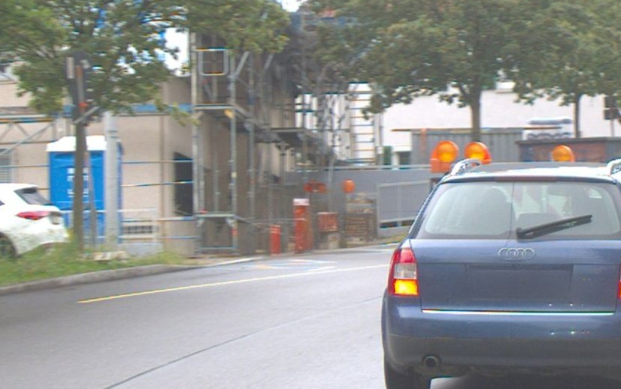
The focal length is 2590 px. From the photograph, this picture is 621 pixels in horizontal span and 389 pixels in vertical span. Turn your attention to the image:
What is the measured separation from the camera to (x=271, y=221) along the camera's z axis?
51433 millimetres

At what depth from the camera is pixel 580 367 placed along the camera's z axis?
13.9 meters

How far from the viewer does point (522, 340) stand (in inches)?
550

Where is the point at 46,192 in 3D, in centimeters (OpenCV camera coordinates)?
(-416, -3, 4082)

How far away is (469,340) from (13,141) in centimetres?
3708

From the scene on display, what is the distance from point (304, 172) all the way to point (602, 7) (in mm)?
8886

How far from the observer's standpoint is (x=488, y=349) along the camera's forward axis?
14028 mm

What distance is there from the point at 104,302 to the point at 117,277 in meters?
4.64

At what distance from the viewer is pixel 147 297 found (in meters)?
28.2

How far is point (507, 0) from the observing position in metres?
50.2

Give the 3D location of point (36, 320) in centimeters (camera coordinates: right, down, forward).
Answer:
(-261, 119, 2466)

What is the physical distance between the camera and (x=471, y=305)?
46.1 ft

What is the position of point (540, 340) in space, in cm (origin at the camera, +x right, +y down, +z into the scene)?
(123, 78, 1392)

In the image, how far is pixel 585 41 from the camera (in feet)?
167

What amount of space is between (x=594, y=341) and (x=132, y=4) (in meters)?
21.8

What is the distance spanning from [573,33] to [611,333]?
1473 inches

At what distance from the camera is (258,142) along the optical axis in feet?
192
